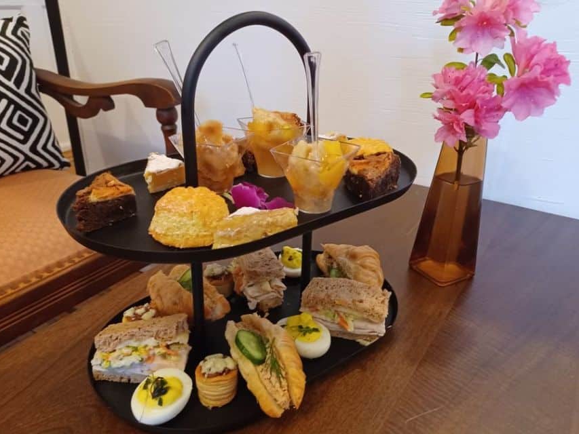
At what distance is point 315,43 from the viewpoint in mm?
1289

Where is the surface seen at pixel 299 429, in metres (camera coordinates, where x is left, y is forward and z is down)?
(-0.01, 0.55, 0.25)

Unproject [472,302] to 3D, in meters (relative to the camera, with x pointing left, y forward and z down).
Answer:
(-0.31, 0.79, 0.15)

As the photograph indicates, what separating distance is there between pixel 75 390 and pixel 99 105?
3.53 ft

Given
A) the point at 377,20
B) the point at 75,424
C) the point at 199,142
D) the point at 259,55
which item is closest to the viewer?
the point at 75,424

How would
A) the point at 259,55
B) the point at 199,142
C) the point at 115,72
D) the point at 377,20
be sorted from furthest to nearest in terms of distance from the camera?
the point at 115,72, the point at 259,55, the point at 377,20, the point at 199,142

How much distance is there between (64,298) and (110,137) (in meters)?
1.13

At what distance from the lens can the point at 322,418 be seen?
56 centimetres

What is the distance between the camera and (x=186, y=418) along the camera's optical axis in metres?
0.54

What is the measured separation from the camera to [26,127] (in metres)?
1.31

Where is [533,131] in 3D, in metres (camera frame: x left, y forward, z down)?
(-0.57, 1.08, -0.20)

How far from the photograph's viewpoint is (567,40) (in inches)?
38.8

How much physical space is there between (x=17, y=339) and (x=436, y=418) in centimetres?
91

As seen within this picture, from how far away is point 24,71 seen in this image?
132 cm

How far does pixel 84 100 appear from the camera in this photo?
6.71 feet

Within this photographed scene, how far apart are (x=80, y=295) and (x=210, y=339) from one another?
529 mm

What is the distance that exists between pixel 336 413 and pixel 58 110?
7.06 ft

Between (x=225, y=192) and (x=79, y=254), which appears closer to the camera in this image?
(x=225, y=192)

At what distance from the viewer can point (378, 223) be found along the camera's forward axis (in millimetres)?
1068

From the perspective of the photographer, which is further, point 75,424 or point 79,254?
point 79,254

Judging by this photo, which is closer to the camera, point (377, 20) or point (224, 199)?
point (224, 199)

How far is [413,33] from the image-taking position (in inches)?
44.6

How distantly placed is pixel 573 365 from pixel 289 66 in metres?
1.05
